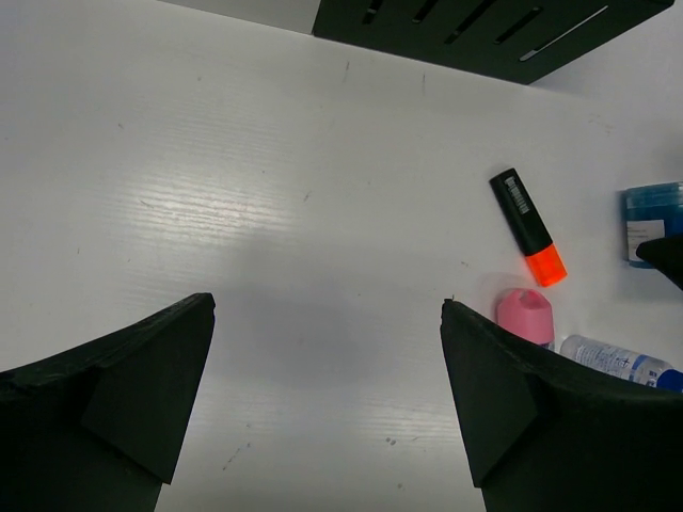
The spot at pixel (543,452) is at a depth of 0.073 m.
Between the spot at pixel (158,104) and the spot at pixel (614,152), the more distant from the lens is the spot at pixel (614,152).
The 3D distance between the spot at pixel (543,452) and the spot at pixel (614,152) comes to 0.398 m.
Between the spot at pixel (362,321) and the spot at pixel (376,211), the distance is 0.088 m.
